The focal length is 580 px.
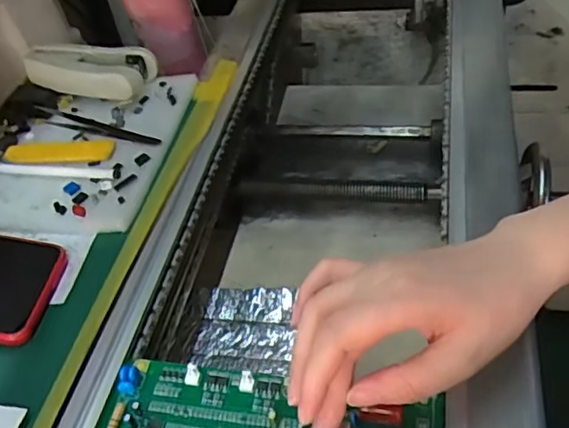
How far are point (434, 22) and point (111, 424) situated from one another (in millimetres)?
544

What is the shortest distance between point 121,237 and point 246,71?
0.237 m

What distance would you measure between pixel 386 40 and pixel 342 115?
157 millimetres

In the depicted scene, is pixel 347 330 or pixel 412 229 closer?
pixel 347 330

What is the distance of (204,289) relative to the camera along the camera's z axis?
1.665 feet

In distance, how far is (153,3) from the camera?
1.929 ft

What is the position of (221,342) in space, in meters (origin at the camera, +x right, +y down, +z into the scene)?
(-0.051, 0.104, 0.472)

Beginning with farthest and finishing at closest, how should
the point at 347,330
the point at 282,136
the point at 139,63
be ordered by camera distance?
the point at 282,136 > the point at 139,63 > the point at 347,330

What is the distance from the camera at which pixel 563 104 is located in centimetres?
77.9

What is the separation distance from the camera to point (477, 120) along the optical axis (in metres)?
0.442

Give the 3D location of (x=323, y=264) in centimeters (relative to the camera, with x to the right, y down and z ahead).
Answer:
(2.1, 2.6, 30.7)

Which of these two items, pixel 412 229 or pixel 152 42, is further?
pixel 152 42

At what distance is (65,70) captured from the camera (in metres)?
0.502

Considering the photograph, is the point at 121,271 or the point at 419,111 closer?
the point at 121,271

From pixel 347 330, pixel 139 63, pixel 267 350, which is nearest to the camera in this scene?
pixel 347 330

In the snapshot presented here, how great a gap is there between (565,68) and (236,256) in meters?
0.501

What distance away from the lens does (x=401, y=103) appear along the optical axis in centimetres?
66.4

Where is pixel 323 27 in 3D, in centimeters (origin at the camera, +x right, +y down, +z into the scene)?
(5.1, -24.1, 75.4)

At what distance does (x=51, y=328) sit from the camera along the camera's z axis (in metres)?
0.374

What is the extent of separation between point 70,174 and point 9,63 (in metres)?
0.189

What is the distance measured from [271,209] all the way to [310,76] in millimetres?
270

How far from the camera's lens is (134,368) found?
0.348 meters

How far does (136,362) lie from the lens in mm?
355
